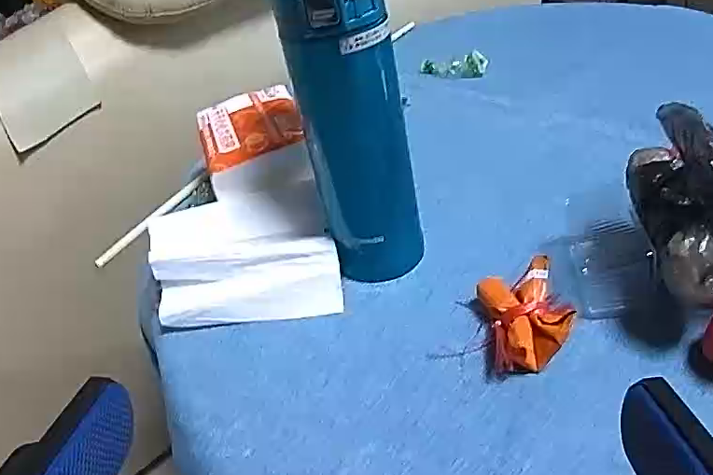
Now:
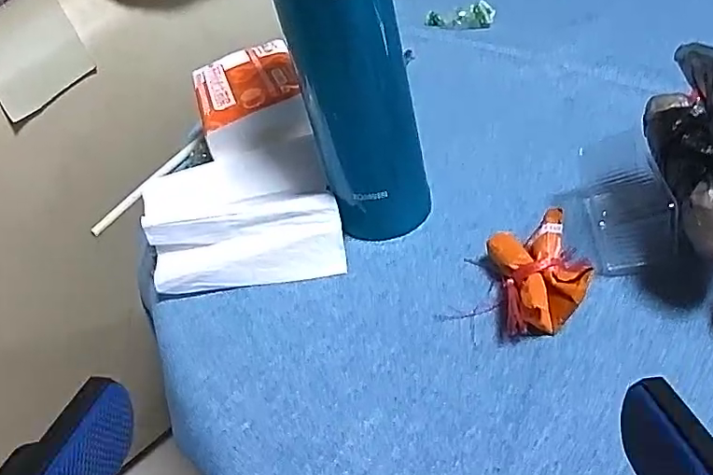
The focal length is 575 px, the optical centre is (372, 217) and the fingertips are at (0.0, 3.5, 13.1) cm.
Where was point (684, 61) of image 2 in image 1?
[665, 118]
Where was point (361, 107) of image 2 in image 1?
[361, 155]
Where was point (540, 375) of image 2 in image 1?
[525, 409]
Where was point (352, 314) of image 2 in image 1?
[348, 350]
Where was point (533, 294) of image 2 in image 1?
[520, 335]
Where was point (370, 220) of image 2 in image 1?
[367, 263]
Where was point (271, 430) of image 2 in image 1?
[271, 457]
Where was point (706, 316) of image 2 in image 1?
[681, 356]
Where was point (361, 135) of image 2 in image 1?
[360, 182]
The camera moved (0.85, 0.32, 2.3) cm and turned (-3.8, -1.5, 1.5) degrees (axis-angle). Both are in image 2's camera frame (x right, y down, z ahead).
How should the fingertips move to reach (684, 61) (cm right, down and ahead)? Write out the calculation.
Same point in image 1: (665, 118)
Lens distortion: too large to triangulate
Estimated depth ~ 28.0 cm
Right of the camera ~ 17.5 cm
Down from the camera ~ -8.8 cm
From the fingertips = (right, down, depth) - fingertips = (17.5, -8.8, 28.0) - (0.0, 3.5, 13.1) = (17.5, -12.3, 14.9) cm
If I closed now, would that point be between the fingertips? no
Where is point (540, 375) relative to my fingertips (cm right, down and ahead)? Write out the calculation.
Same point in image 1: (525, 409)
Lens distortion: too large to triangulate
Estimated depth ~ 28.8 cm
Right of the camera ~ 8.9 cm
Down from the camera ~ 8.4 cm
From the fingertips = (right, down, depth) - fingertips = (8.9, 8.4, 28.8) - (0.0, 3.5, 13.1) = (8.9, 4.9, 15.7) cm
If I closed now, would that point be between the fingertips? no
